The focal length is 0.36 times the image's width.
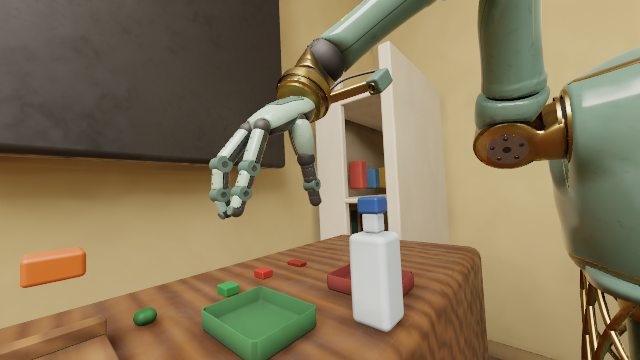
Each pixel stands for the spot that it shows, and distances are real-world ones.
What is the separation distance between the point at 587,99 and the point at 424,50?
1783 millimetres

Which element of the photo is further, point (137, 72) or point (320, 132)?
point (320, 132)

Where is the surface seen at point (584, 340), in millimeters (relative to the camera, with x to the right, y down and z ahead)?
(429, 260, 399)

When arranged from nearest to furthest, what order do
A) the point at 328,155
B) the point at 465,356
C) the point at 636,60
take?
the point at 636,60, the point at 465,356, the point at 328,155

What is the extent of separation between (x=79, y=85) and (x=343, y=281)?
0.734 meters

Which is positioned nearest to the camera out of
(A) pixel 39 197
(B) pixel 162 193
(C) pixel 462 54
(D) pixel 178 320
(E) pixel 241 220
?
(D) pixel 178 320

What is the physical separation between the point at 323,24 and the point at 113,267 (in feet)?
5.328

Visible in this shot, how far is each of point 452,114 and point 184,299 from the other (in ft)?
5.853

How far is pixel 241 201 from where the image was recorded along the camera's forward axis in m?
0.191

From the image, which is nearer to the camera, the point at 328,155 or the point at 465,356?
the point at 465,356

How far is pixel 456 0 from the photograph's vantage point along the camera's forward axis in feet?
5.403

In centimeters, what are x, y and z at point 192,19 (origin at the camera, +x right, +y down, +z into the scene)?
(-40.2, -50.6, 77.6)

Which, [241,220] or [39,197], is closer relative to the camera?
[39,197]

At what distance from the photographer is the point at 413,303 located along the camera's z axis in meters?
0.416

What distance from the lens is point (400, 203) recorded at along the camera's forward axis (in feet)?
3.479

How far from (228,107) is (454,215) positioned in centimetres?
153.3

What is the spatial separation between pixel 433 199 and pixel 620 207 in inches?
46.54

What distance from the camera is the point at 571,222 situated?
0.363 meters

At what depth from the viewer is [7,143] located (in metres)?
0.485

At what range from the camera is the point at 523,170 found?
1415 millimetres

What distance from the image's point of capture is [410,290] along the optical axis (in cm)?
46.8

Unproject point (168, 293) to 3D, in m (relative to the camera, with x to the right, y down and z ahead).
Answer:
(-0.312, 0.234, 0.508)

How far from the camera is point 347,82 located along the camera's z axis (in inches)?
68.02
